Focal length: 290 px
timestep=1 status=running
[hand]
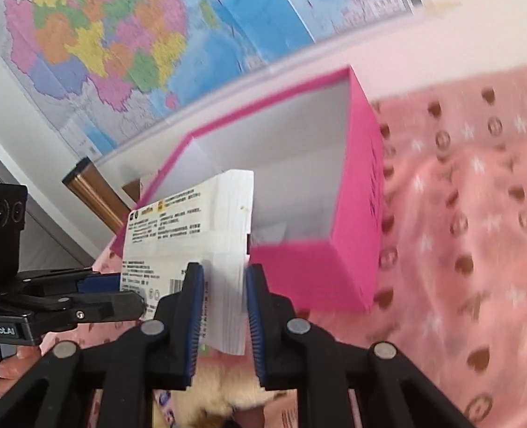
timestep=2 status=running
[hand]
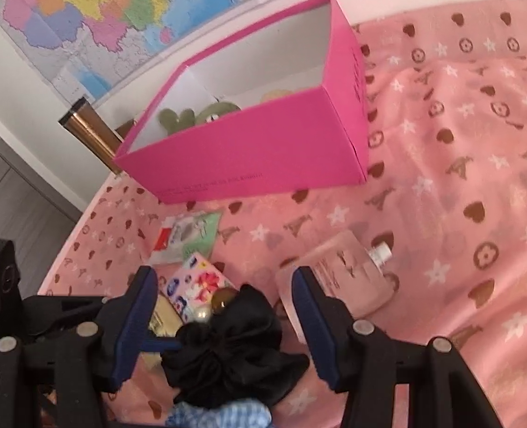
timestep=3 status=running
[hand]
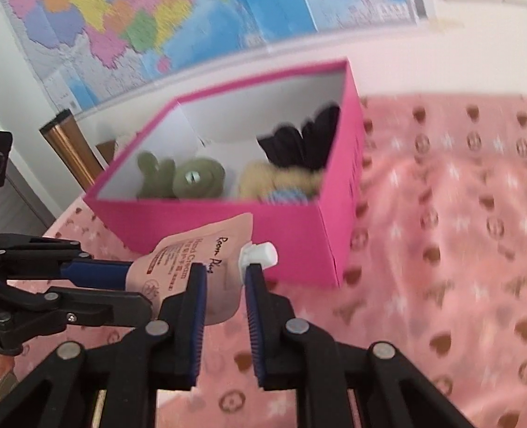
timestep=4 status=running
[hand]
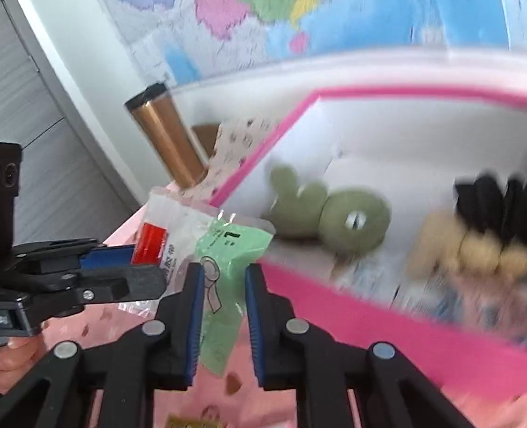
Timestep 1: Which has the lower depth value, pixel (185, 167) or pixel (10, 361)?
pixel (10, 361)
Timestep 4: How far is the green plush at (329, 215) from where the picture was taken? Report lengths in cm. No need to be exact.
25
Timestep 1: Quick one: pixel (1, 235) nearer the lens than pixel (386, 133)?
Yep
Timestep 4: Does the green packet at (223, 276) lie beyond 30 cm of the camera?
Nope
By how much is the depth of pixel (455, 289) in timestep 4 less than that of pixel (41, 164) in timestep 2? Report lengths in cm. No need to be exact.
102
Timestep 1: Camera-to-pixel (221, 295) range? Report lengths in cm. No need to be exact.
12
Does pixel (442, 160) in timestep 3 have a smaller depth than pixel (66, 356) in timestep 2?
Nope
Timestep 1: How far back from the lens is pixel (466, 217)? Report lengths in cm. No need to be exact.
21
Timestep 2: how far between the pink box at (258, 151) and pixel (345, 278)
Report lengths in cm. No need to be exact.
13
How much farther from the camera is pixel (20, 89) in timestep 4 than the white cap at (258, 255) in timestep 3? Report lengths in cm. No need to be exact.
77
